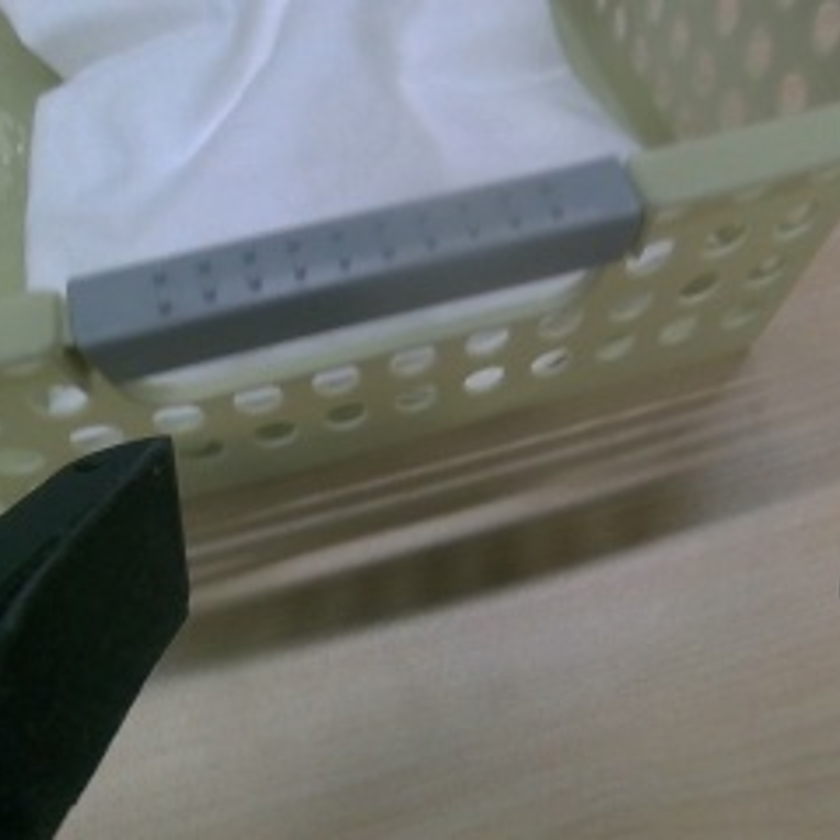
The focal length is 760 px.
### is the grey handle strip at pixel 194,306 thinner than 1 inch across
Yes.

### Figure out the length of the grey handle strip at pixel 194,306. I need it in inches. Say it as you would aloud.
Three inches.

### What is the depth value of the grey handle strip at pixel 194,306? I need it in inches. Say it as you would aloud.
Four inches.

